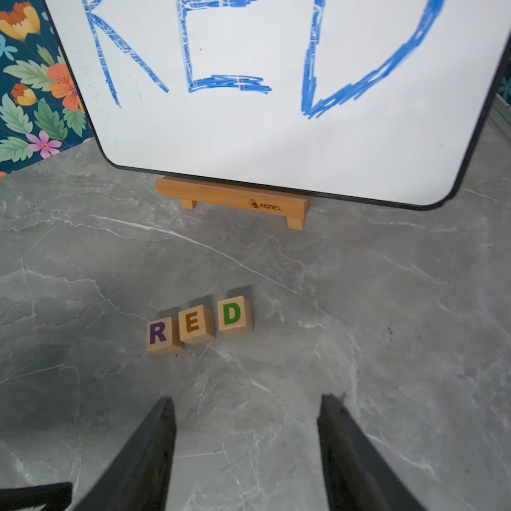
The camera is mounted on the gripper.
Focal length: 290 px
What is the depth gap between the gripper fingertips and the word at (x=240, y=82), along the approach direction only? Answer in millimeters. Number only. 240
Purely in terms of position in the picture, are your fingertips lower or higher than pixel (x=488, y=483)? higher
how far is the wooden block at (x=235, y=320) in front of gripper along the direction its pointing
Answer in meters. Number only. 0.170
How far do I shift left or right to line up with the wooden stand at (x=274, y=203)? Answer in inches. right 1.4
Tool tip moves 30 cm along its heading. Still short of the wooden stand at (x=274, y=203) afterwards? no
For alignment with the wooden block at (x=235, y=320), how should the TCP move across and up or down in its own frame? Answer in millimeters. left 5, down 104
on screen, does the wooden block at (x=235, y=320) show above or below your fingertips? above
